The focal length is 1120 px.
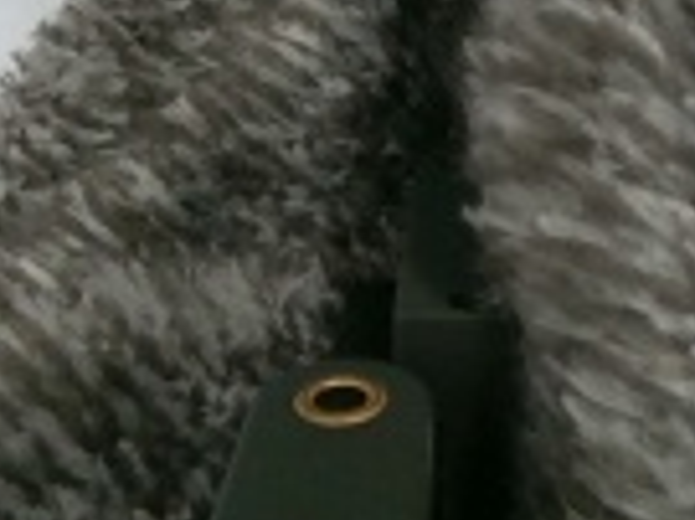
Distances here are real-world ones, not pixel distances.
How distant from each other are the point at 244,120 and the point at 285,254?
0.039 ft

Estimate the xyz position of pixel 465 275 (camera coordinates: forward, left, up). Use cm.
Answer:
(8.1, -0.9, -0.1)

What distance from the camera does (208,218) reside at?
0.312ft

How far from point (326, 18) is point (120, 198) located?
0.88 inches

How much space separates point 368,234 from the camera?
97 mm

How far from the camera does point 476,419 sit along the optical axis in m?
0.077

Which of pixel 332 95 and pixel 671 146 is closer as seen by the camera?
pixel 671 146

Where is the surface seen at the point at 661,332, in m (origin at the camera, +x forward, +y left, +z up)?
(0.070, -0.020, -0.005)

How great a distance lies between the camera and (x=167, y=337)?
3.75 inches

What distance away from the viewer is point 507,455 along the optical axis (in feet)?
0.252

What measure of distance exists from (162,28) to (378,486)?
0.048m

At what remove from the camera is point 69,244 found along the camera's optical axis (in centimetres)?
9.5

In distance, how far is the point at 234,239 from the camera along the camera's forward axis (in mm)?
96

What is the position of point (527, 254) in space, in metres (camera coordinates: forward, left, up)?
(0.074, -0.012, 0.000)

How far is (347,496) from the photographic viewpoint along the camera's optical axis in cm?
6.5

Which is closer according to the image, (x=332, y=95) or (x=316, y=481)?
(x=316, y=481)

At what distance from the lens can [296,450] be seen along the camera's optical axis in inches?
2.71

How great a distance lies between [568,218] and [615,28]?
1.3 centimetres

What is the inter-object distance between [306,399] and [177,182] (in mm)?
28
